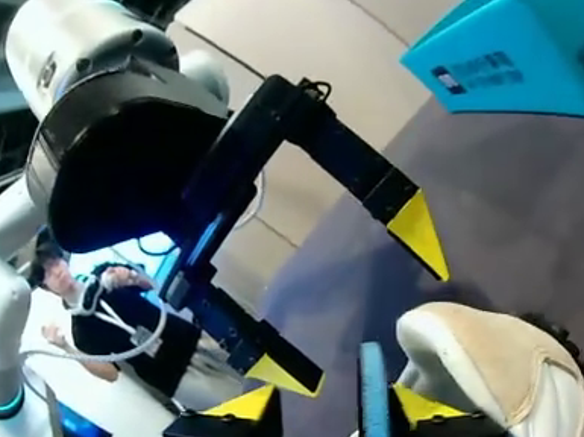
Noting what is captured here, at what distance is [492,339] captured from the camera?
0.07 metres

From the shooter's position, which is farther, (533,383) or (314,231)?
(314,231)

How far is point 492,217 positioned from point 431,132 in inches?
13.54

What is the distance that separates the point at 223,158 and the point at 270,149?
0.066 ft

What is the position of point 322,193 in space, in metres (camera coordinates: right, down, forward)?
(0.157, -0.132, 1.671)

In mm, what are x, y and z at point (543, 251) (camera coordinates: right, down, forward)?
(182, 17, 180)

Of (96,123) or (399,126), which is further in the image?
(399,126)

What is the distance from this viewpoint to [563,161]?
20.7cm

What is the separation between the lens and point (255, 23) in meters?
1.40

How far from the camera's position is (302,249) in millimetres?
825

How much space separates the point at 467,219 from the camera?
11.51 inches

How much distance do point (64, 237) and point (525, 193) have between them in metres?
0.32

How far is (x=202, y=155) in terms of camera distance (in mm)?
135

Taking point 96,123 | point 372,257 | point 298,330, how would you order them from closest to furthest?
1. point 96,123
2. point 372,257
3. point 298,330

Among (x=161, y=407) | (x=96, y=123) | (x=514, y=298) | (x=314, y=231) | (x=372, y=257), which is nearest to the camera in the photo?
(x=96, y=123)

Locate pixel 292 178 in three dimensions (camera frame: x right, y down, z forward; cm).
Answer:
(-0.2, -21.2, 167.6)

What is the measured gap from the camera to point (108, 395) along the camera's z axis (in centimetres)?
201.4

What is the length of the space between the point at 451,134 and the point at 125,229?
0.50 m

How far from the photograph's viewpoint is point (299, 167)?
1.62 metres

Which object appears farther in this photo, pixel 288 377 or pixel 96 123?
pixel 288 377

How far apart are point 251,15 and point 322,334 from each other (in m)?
1.58

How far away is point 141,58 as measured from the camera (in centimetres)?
15.1

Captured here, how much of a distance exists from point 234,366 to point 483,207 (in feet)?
0.89
